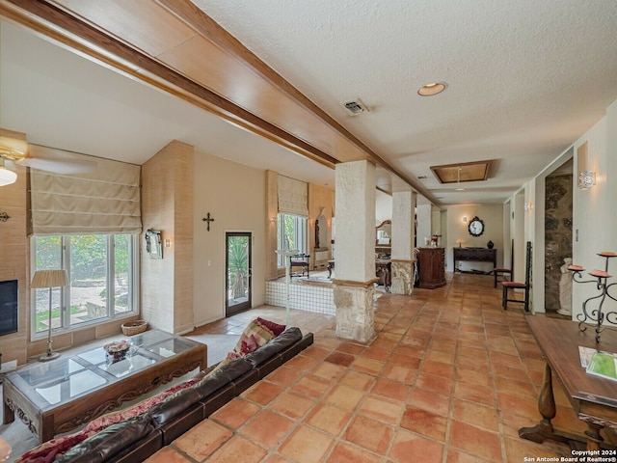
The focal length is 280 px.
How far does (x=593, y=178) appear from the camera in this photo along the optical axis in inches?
109

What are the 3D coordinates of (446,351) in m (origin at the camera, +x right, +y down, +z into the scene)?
(1.62, 1.41, 3.23)

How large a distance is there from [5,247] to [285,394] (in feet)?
14.0

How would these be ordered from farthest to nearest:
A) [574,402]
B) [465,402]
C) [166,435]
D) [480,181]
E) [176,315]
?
[480,181], [176,315], [465,402], [166,435], [574,402]

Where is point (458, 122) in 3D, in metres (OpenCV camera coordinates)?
(1.53, -1.11, 2.82)

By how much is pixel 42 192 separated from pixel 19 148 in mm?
2647

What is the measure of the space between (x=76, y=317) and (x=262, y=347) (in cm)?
411

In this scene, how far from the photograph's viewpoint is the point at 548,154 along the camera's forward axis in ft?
12.8

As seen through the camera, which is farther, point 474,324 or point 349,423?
point 474,324

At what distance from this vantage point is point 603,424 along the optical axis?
46.5 inches

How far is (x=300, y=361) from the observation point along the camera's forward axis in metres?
2.95

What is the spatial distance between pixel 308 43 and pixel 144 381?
355 centimetres

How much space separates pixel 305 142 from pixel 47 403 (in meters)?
3.53

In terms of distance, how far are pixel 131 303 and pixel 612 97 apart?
7.23 meters

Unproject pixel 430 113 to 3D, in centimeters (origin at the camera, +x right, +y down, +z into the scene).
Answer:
(115, -111, 259)

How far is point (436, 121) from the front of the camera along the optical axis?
9.09ft

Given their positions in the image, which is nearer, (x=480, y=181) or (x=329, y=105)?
(x=329, y=105)

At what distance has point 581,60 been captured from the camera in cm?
176

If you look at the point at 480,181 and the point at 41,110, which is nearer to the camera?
the point at 41,110

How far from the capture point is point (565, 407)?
2.24 m

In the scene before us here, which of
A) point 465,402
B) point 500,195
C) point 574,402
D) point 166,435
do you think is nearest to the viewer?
point 574,402

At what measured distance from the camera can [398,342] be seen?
3500mm

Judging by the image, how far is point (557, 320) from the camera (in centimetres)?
221
